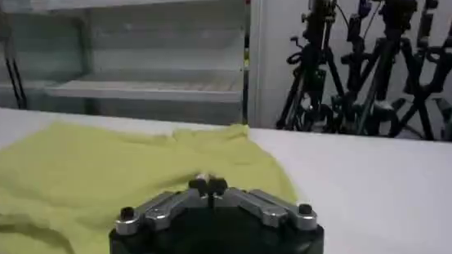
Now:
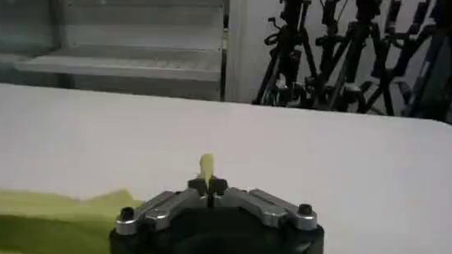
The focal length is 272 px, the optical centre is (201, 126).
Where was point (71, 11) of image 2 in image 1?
[98, 39]
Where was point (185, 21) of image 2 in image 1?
[207, 44]
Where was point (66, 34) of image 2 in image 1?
[93, 60]
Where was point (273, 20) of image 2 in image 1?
[295, 39]
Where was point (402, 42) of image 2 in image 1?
[437, 56]
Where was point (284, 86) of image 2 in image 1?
[309, 105]
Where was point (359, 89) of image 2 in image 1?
[391, 107]
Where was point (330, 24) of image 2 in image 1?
[356, 42]
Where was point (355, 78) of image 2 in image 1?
[387, 96]
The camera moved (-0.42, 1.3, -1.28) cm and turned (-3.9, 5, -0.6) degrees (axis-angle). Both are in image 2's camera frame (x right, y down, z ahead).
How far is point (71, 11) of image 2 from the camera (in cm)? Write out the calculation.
Same point in image 1: (98, 39)
Lens distortion: small
Corrected for the turn = (98, 39) rotated by (3.9, -5, 0.6) degrees = (68, 13)
Disparity in x = 68 - 71 = -3 px, too small to triangulate
Depth ≈ 137.6 cm
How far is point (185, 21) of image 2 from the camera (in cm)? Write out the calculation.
Same point in image 1: (207, 44)
Lens distortion: small
Corrected for the turn = (207, 44) rotated by (3.9, -5, 0.6) degrees = (184, 23)
Disparity in y = 23 - 21 = 2 px, too small to triangulate
Depth ≈ 129.3 cm
